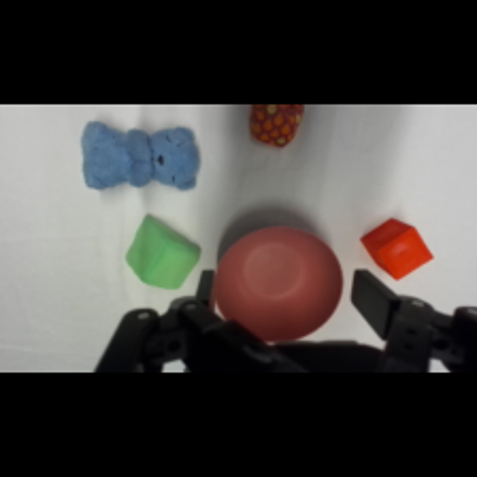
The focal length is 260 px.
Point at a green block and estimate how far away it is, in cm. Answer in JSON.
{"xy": [160, 252], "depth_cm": 35.6}
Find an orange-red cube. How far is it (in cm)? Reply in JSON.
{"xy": [397, 248], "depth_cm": 34.6}
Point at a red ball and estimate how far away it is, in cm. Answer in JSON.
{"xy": [277, 122], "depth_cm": 30.2}
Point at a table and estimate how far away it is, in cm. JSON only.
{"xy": [43, 235], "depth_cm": 39.8}
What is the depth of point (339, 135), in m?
0.35
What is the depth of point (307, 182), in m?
0.37
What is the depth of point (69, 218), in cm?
39.0
